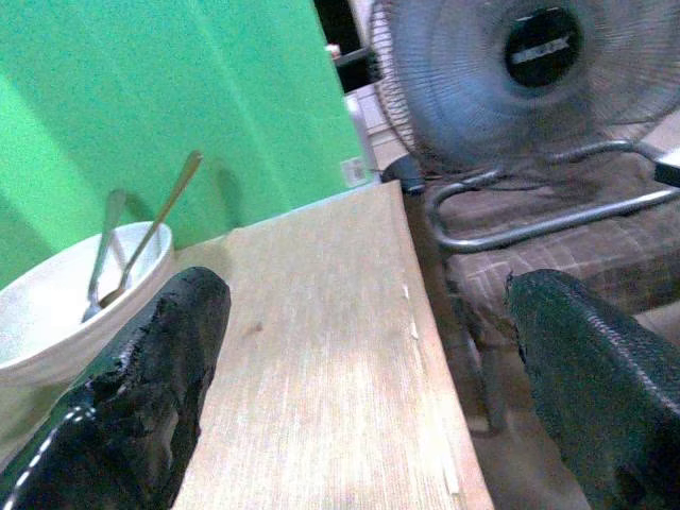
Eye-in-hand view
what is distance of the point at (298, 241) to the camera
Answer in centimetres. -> approximately 37.6 cm
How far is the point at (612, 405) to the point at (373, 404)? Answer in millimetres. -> approximately 161 mm
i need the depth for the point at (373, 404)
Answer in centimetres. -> approximately 21.5 cm
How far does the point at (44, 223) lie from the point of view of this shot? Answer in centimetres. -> approximately 43.7 cm
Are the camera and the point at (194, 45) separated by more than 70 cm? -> nope
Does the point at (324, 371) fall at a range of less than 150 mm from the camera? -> nope
